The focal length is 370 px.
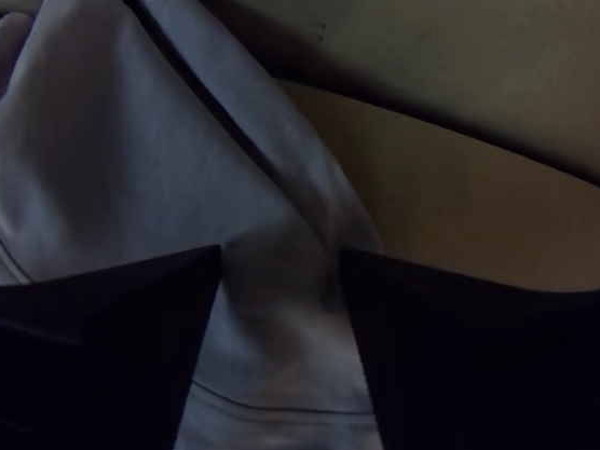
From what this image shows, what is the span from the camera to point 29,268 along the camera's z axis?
0.098 meters

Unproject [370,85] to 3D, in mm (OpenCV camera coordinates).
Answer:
(30, -57, 144)

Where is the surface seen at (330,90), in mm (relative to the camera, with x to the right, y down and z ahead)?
(14, -58, 152)

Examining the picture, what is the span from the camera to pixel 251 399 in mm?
108

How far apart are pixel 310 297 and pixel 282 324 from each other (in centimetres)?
1.1

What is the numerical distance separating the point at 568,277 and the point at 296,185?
133mm

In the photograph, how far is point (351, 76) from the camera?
14.1 cm

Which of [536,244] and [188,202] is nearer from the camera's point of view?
[188,202]

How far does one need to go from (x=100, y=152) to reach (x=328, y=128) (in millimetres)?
80

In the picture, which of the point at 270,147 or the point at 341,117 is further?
the point at 341,117

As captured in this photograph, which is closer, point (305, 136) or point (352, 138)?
point (305, 136)

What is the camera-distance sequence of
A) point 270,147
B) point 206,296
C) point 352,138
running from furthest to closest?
point 352,138
point 270,147
point 206,296

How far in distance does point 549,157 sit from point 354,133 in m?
0.107

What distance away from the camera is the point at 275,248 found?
10.2 cm

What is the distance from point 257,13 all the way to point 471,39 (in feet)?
0.254

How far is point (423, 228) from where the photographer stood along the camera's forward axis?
131mm

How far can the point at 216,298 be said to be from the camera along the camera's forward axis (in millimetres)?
101

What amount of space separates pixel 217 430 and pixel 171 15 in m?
0.140

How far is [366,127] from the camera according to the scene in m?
0.135

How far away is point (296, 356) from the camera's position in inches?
4.28

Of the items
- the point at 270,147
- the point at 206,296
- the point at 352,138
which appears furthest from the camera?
the point at 352,138

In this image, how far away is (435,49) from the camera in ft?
0.378

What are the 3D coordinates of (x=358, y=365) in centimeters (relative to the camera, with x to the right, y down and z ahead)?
(1.9, 4.6, 11.2)
